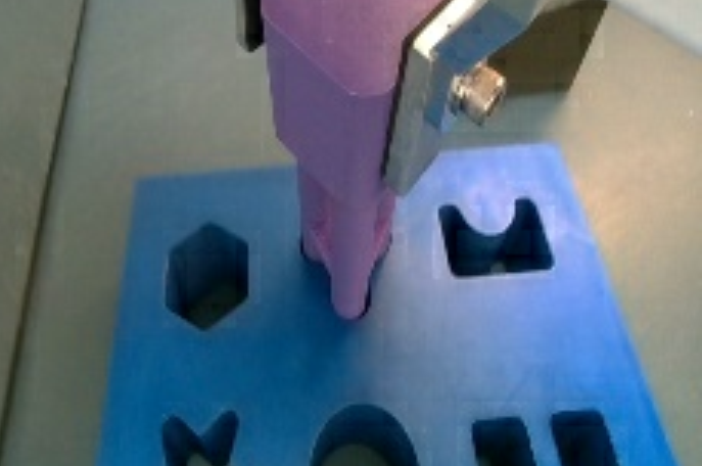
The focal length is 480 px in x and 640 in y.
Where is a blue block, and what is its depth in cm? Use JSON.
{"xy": [577, 295], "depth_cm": 21.9}
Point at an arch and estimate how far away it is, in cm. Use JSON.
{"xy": [492, 243], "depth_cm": 23.9}
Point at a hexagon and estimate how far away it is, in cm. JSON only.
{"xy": [200, 271], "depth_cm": 25.8}
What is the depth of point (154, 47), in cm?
37.7
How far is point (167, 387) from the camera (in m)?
0.21
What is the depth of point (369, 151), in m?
0.14
